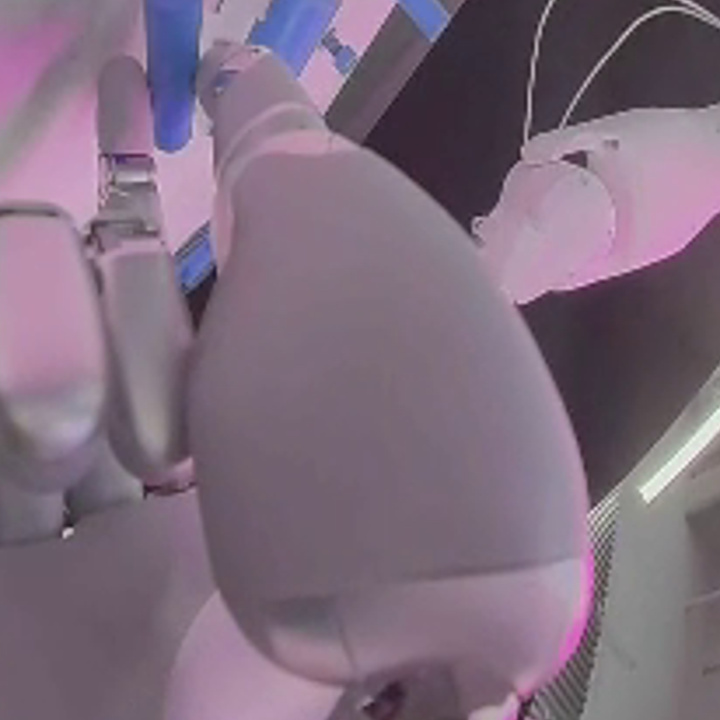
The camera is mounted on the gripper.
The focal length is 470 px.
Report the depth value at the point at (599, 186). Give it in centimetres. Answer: I'd say 37.4 centimetres.
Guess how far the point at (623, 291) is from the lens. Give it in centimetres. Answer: Somewhere near 95.2 centimetres.
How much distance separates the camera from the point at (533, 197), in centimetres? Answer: Approximately 38.1 centimetres.
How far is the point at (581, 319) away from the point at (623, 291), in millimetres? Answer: It comes to 100 millimetres.
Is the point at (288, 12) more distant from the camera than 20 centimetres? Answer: no
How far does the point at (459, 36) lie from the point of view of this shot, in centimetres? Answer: It's roughly 69.0 centimetres from the lens.
